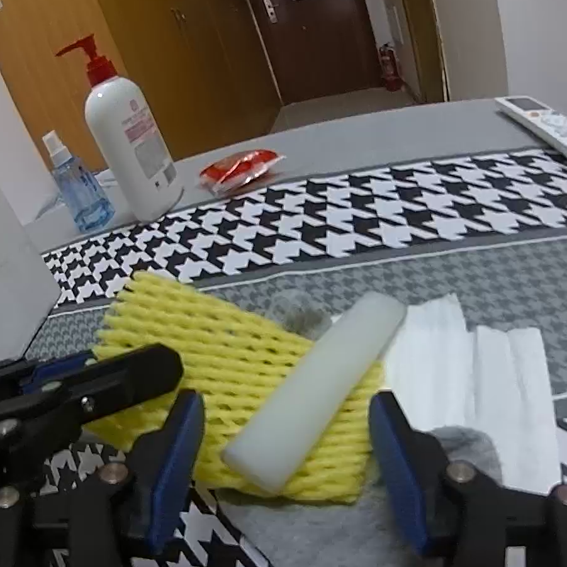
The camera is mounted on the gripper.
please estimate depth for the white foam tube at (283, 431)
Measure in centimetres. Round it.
Approximately 12 centimeters.
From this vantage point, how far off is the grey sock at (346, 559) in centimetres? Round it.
Approximately 10 centimeters.
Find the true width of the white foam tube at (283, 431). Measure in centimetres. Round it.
Approximately 2 centimeters.
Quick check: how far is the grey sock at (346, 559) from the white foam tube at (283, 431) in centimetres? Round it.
Approximately 5 centimeters.
